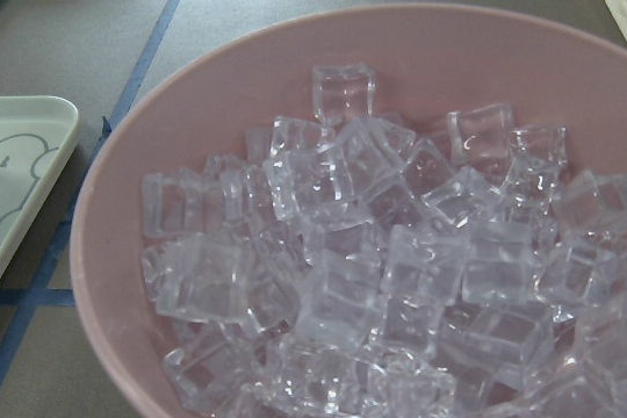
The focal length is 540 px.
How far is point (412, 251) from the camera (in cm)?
18.4
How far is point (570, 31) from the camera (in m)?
0.198
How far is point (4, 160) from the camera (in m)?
0.324
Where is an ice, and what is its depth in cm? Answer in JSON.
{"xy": [344, 89], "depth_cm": 23.0}
